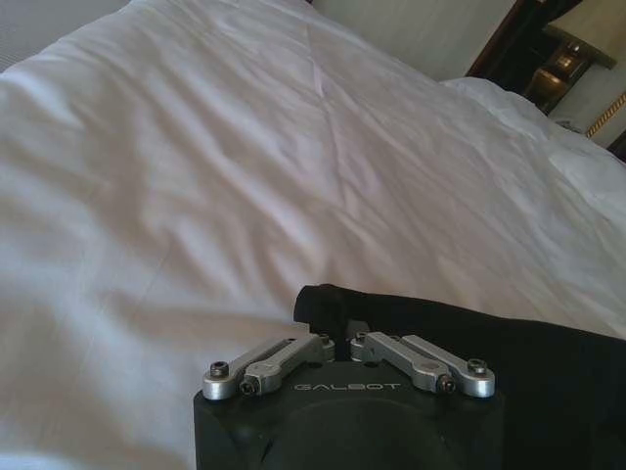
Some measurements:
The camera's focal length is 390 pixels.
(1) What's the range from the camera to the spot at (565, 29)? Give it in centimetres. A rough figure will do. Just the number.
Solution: 203
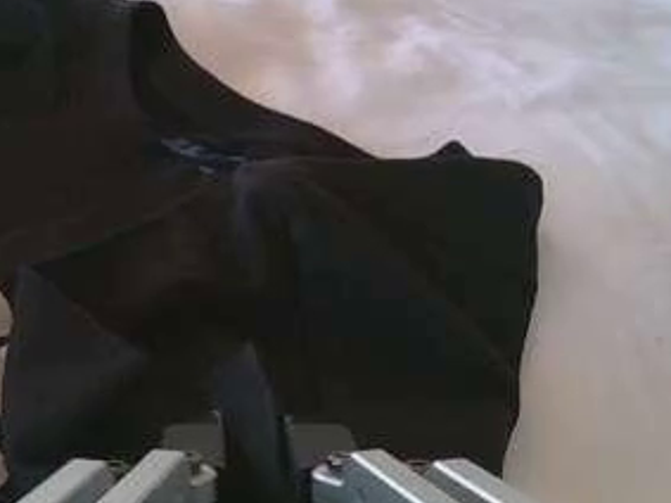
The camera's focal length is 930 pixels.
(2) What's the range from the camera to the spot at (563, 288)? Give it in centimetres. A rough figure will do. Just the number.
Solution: 35
